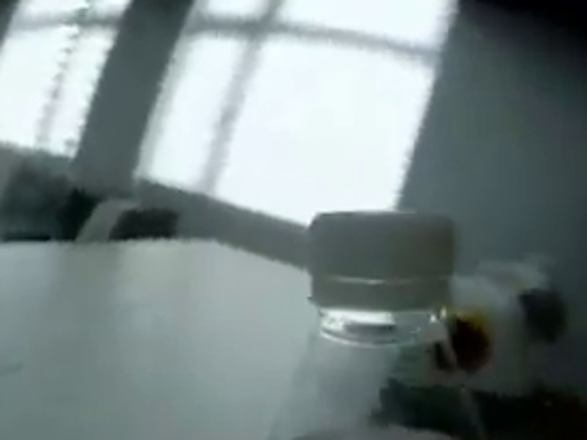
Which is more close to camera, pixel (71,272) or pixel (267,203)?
Pixel (71,272).
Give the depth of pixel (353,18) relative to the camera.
Roughly 8.4 feet.
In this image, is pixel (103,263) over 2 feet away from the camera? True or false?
True.
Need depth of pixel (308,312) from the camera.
Roughly 4.3 feet.
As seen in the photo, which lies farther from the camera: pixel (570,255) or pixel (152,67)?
Pixel (152,67).
